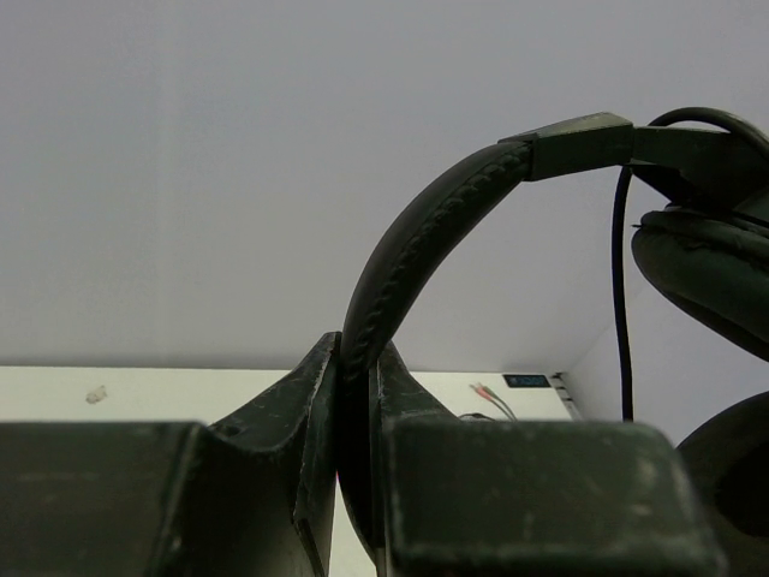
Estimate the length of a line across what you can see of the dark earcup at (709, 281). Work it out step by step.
Actual span ≈ 2.7 cm
Opposite edges: (690, 314), (743, 228)
Apparent span = √((743 − 690)² + (314 − 228)²) = 101 px
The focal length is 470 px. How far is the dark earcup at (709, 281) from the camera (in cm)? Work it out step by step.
Distance = focal length × actual span ÷ apparent span = 470 × 2.7 ÷ 101 = 12.6 cm
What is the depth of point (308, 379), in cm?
10.4
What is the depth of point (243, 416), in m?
0.08
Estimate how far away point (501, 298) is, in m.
0.81
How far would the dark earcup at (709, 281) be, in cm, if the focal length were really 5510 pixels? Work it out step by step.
Distance = focal length × actual span ÷ apparent span = 5510 × 2.7 ÷ 101 = 147.3 cm
